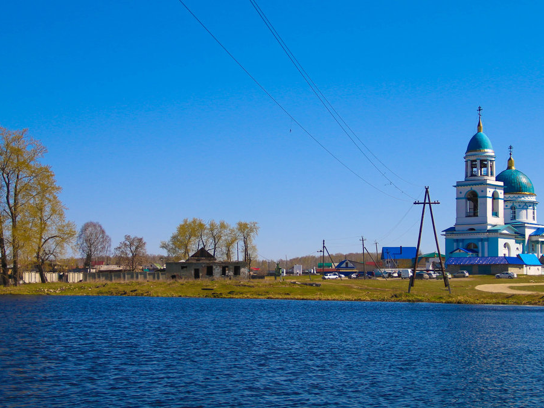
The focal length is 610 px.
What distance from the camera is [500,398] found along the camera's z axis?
73.7 ft

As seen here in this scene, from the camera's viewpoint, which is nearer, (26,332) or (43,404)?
(43,404)

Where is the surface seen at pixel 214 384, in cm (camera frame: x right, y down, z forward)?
(-219, 691, 2329)

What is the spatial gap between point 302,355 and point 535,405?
40.3 feet

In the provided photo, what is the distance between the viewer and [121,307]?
2492 inches

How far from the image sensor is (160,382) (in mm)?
23211

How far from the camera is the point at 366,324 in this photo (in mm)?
47511

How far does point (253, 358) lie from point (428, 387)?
30.2ft

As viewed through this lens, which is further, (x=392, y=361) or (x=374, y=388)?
(x=392, y=361)

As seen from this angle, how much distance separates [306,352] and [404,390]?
31.8ft

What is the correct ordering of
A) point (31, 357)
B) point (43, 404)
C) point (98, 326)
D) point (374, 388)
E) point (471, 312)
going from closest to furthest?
point (43, 404) → point (374, 388) → point (31, 357) → point (98, 326) → point (471, 312)

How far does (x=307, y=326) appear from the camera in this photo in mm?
45687

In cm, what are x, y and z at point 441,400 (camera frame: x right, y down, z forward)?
(597, 693, 2176)

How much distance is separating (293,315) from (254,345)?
2101 cm

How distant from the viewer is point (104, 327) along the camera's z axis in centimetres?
4238

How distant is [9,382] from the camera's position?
22.7 m

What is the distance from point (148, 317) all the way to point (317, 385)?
30.1m

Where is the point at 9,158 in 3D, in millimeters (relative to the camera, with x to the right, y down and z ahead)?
(-34113, -5911, 78818)

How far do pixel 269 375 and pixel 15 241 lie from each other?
6144 cm

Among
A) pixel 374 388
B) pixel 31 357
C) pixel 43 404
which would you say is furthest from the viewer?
pixel 31 357

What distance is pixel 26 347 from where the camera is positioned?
103 ft

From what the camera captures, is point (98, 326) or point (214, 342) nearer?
point (214, 342)

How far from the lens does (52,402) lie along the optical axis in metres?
19.9
